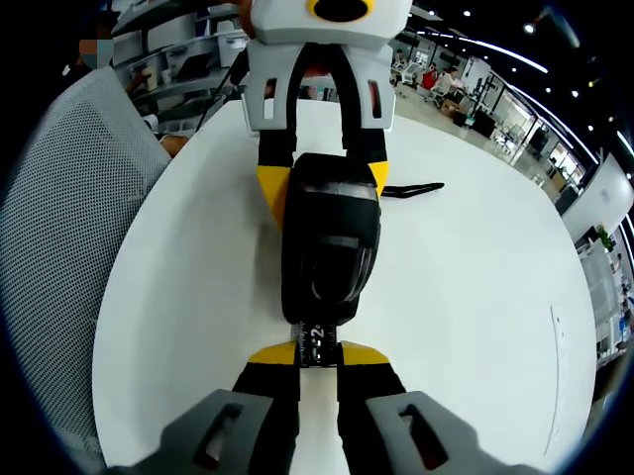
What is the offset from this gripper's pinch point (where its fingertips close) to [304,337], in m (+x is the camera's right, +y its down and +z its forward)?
(-0.013, -0.008, -0.014)

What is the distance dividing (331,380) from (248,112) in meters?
0.171

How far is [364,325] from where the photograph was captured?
13.8cm

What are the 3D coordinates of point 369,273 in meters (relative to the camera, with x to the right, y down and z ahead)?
(0.024, 0.014, 0.099)

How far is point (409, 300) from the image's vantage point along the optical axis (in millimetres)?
152

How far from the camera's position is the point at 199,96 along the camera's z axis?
3.851 ft

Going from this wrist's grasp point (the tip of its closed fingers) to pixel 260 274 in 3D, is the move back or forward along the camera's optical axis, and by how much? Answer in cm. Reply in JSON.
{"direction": "forward", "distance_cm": 2.3}

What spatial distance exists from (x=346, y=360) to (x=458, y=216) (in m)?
0.227

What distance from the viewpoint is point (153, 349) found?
3.98 inches

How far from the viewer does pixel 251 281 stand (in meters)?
0.145

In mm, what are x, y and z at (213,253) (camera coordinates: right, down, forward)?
(-84, 7, 152)

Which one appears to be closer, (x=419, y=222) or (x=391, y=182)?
(x=419, y=222)

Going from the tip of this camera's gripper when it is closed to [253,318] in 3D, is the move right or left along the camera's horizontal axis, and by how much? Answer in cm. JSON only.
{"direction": "left", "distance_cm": 4.9}

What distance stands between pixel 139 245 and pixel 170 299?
7.1cm

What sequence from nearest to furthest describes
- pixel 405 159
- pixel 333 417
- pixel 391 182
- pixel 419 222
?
pixel 333 417 → pixel 419 222 → pixel 391 182 → pixel 405 159

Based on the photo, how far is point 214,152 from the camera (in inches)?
8.87

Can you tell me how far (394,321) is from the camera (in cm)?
14.1

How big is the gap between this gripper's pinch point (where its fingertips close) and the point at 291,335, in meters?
0.023

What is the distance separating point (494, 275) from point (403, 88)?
14.964ft

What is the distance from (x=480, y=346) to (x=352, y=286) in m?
0.157

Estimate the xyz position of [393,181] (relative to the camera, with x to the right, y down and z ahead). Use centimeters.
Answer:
(8.9, -7.5, 23.3)

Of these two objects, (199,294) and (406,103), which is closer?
(199,294)

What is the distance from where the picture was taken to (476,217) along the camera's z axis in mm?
228

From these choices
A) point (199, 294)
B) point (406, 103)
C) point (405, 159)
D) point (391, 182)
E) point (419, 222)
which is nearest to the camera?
point (199, 294)

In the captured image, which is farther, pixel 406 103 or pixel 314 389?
pixel 406 103

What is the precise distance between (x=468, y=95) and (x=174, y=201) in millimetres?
4656

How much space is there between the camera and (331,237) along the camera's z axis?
0.087m
